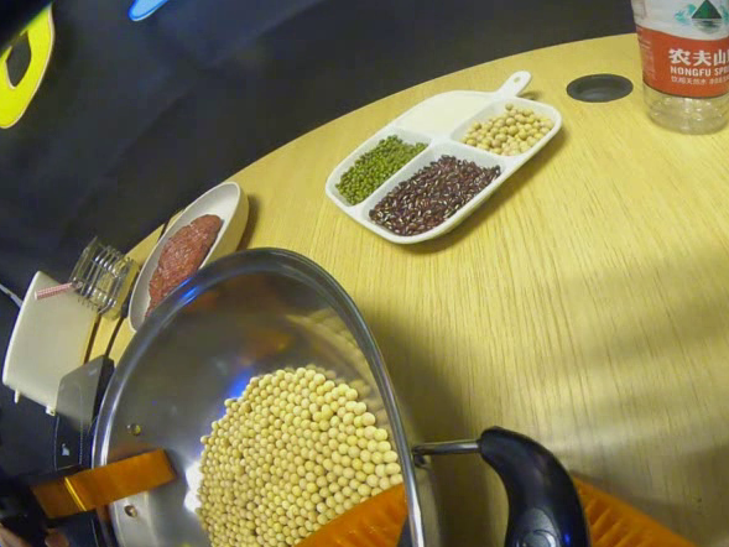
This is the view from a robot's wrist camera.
The point at x=240, y=354 — depth?
A: 587 mm
B: 907 mm
C: 380 mm
D: 246 mm

D

Quick one: depth of the point at x=285, y=399?
A: 382 mm
B: 225 mm

B

So how far away from us is the point at x=692, y=162 in this picture?
A: 169 mm
B: 91 mm
C: 315 mm

A

Is the point at x=552, y=489 more than 200 mm from where the picture was taken?
A: Yes
B: No

B

The point at x=248, y=90 — depth?
A: 470 mm
B: 308 mm

A

Who's farther from the camera here, the point at x=588, y=58 or the point at x=600, y=510?
A: the point at x=588, y=58
B: the point at x=600, y=510

A

